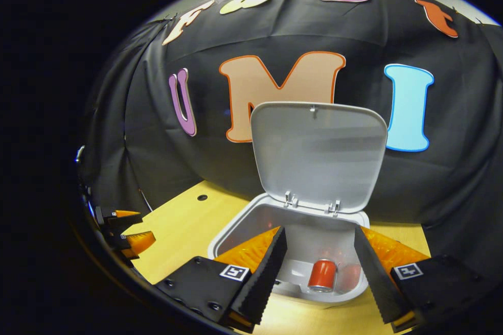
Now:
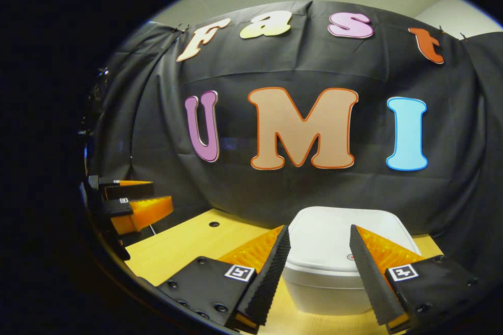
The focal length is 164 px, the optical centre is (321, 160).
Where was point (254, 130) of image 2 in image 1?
[228, 102]
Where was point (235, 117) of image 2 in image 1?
[210, 90]
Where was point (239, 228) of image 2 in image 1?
[225, 201]
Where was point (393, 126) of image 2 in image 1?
[390, 96]
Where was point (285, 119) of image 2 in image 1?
[258, 88]
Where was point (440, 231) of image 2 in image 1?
[434, 222]
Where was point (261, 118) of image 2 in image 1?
[233, 89]
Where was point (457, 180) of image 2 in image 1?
[462, 169]
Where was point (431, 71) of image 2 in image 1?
[441, 43]
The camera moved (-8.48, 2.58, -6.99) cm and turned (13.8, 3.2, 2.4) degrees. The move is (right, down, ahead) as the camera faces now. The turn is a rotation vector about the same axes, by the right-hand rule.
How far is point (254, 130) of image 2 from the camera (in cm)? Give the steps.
Match in image 1: (228, 102)
Lens distortion: too large to triangulate
Depth: about 47.9 cm
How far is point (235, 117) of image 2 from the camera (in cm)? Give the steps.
Match in image 1: (210, 90)
Lens distortion: too large to triangulate
Depth: about 46.8 cm
